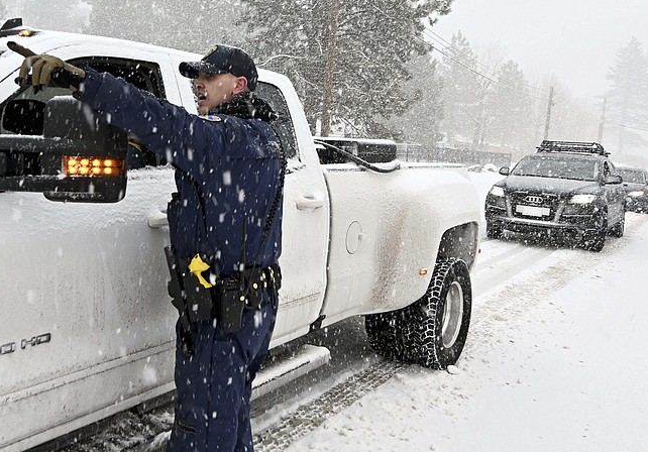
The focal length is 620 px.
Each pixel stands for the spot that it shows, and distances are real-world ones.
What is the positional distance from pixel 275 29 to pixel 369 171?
66.2 ft

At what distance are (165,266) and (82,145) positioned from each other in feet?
2.76

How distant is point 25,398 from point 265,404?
2029mm

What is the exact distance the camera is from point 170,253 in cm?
229

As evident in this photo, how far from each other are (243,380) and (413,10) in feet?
74.4

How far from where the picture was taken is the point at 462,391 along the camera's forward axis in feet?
14.2

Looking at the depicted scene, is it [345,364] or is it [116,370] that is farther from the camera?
[345,364]

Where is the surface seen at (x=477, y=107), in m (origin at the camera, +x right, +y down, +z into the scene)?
(15.53, -11.96, 60.79)

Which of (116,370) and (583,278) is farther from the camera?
(583,278)

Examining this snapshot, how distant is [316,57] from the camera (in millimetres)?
22777

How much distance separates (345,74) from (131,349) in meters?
21.4

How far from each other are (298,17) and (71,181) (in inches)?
855

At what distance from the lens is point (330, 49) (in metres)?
22.5

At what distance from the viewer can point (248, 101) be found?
228 cm

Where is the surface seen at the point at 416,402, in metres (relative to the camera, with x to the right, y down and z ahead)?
(0.63, 1.18, 4.12)

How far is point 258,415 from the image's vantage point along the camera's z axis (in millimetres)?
3850

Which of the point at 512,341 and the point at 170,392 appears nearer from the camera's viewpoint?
the point at 170,392

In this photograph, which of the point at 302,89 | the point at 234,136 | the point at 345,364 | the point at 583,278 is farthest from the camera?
the point at 302,89

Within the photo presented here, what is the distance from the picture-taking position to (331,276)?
3.63 metres

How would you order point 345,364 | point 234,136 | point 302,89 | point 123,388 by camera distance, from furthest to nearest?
1. point 302,89
2. point 345,364
3. point 123,388
4. point 234,136

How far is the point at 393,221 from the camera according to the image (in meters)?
4.14

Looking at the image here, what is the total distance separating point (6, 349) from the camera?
2084 millimetres

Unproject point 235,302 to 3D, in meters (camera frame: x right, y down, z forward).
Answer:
(-0.29, 0.26, 2.15)
